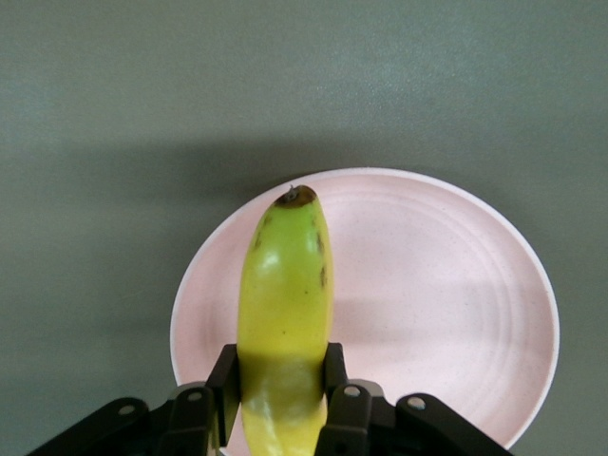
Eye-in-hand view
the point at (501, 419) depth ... 7.9 in
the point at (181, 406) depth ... 4.4 in
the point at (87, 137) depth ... 7.4 in
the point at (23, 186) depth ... 7.8 in
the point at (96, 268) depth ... 8.2 in
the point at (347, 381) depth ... 5.0 in
